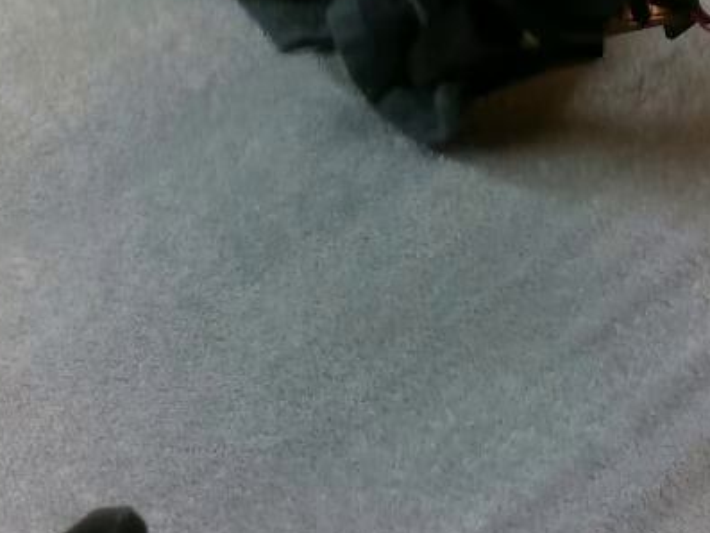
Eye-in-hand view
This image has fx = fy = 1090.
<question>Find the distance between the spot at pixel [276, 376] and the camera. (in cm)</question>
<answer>43.8</answer>
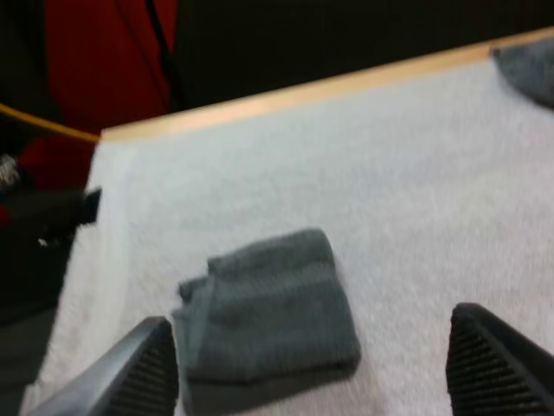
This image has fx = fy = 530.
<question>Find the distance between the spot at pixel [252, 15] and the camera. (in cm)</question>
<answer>115.6</answer>
